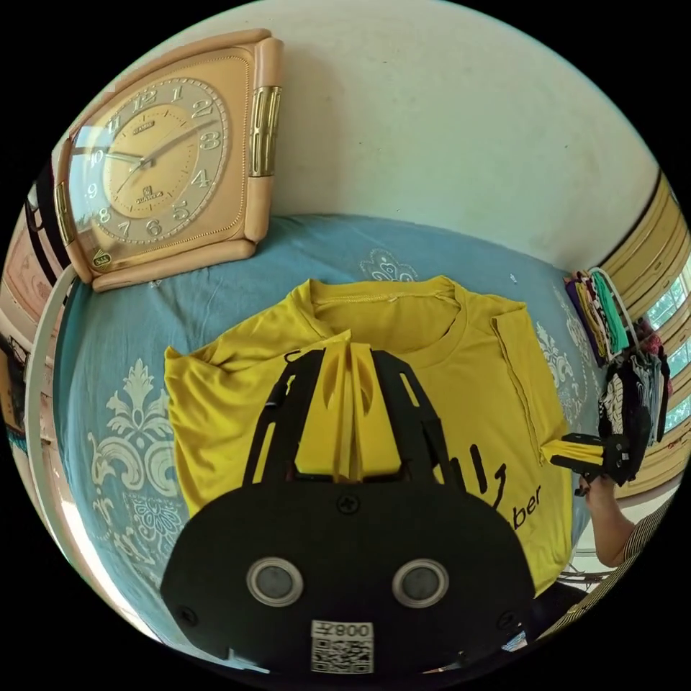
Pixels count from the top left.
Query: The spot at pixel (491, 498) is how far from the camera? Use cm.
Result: about 22.6 centimetres
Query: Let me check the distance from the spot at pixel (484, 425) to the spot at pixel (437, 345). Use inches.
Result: about 6.1 inches
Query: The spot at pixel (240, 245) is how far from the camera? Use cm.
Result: about 28.6 centimetres
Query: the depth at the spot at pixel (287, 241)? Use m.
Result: about 0.343 metres
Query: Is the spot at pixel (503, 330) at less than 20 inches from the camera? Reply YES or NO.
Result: YES
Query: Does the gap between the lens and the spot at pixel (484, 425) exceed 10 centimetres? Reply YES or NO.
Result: YES
